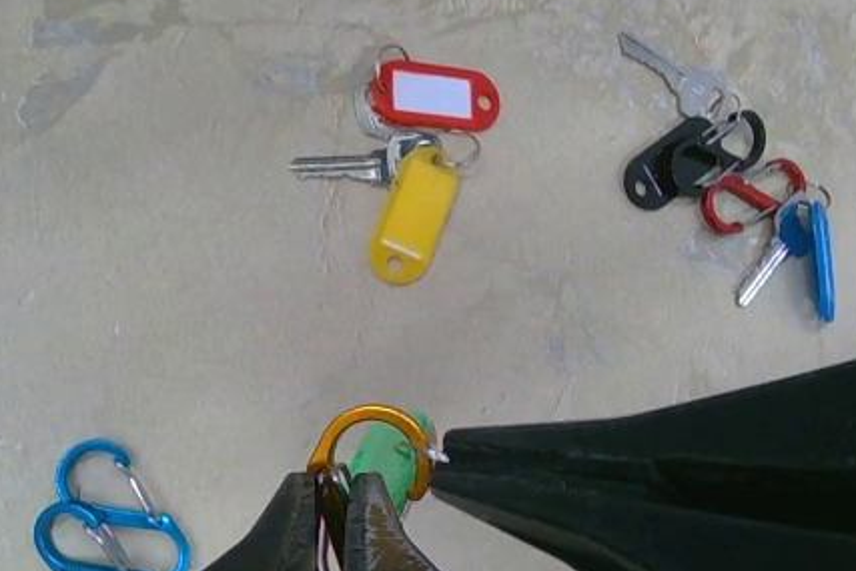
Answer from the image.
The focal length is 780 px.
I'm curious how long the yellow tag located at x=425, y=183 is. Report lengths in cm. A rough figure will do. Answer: 5 cm
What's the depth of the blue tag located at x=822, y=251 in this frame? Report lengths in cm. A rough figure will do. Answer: 31 cm
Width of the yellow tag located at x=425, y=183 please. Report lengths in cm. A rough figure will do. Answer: 2 cm
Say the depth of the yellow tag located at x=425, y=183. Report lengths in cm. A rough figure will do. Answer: 27 cm
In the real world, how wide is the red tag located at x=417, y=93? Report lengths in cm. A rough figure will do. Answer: 2 cm
